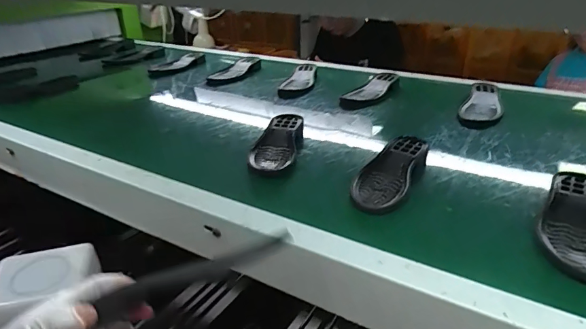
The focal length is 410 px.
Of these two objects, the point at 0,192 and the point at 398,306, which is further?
the point at 0,192

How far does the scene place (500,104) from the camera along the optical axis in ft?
2.941

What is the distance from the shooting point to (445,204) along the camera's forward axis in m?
0.548

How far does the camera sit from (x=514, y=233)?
50.5 centimetres

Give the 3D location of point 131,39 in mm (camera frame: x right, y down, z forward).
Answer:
(-609, -470, 1558)

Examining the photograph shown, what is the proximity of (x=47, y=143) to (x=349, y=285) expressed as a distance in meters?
0.604

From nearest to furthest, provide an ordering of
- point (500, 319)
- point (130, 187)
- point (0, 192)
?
point (500, 319) < point (130, 187) < point (0, 192)

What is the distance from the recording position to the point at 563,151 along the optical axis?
2.299 feet

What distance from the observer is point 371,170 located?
627 mm

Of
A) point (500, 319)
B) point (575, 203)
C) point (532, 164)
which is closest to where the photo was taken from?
point (500, 319)

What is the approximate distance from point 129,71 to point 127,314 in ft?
4.221

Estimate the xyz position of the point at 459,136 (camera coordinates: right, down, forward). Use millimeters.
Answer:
(312, -53, 771)

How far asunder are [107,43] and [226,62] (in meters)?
0.627

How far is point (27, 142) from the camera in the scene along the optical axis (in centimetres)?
74.4

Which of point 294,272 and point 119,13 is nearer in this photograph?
point 294,272

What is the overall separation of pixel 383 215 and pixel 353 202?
4.8 cm

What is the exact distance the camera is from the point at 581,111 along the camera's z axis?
2.862ft

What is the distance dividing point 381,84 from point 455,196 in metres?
0.547

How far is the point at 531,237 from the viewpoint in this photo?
0.496 metres

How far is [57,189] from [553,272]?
0.744 meters

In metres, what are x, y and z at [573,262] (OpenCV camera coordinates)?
(0.296, 0.103, 0.436)

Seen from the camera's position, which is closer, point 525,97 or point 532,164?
point 532,164

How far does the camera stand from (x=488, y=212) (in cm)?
53.8
